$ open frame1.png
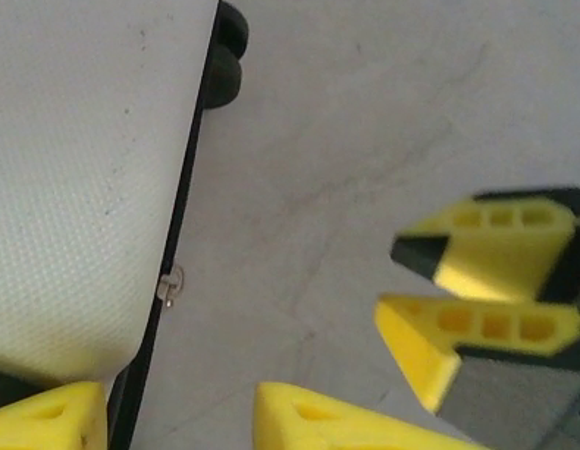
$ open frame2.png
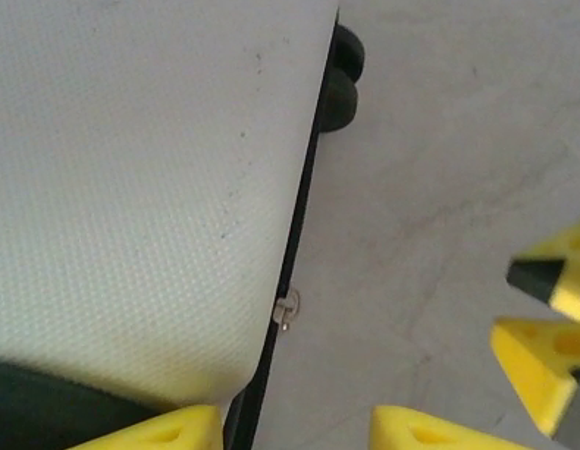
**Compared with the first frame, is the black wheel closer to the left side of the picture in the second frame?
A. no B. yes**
A

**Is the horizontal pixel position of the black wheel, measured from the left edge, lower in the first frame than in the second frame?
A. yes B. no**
A

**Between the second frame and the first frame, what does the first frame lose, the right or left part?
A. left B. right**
A

